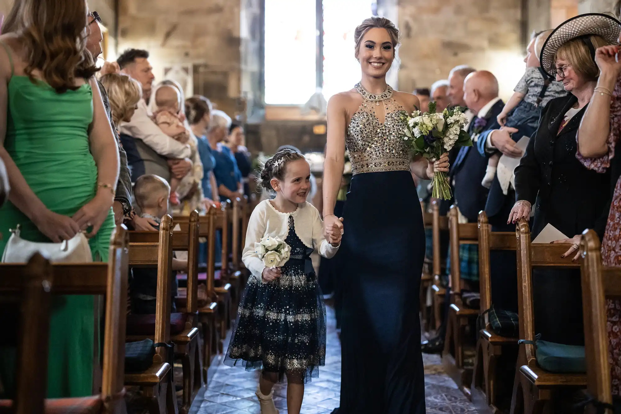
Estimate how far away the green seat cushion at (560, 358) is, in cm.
277.0
